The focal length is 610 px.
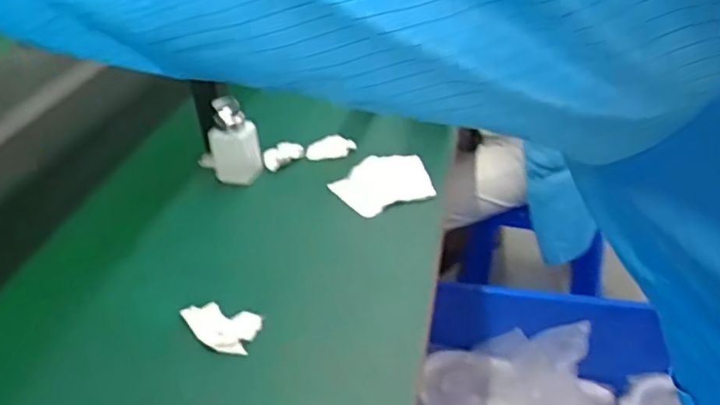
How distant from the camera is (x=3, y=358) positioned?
0.639 metres

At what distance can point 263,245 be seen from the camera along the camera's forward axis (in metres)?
0.801

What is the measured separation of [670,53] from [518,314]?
112.9cm

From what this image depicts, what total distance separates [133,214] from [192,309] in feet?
0.746

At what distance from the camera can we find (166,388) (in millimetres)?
626

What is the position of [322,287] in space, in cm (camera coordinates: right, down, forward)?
(-4.3, 9.9, 71.3)

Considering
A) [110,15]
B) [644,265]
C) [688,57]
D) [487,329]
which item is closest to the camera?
[688,57]

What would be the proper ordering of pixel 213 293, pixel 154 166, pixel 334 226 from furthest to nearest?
pixel 154 166 > pixel 334 226 > pixel 213 293

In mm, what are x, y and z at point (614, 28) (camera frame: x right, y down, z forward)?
(63, -43, 150)

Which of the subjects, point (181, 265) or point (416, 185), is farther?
point (416, 185)

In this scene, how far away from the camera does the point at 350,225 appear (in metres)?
0.814

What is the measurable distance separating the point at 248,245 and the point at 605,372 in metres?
0.907

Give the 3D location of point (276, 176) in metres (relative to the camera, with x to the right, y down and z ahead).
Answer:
(-0.125, -0.039, 0.931)

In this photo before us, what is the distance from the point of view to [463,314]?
4.391 ft

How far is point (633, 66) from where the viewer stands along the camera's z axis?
0.516 feet

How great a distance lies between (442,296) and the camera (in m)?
1.361

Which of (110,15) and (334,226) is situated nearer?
(110,15)

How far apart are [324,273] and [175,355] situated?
18.7 centimetres

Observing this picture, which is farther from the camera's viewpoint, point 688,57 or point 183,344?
point 183,344

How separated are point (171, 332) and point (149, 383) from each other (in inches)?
2.45

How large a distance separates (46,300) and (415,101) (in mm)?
651

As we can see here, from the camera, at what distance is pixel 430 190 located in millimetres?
859

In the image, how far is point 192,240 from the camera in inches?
32.31
